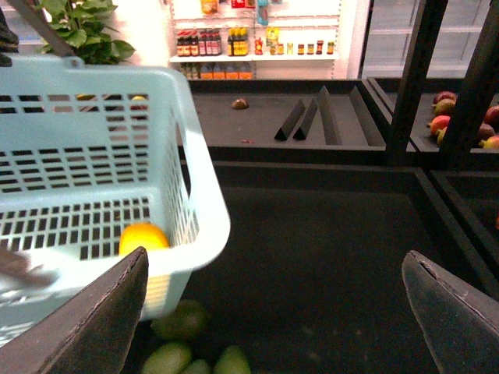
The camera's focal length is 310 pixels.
the basket seen at (x=90, y=160) side relative to gripper (left/right) ... left
the basket seen at (x=90, y=160) distance along gripper axis ... 300 millimeters
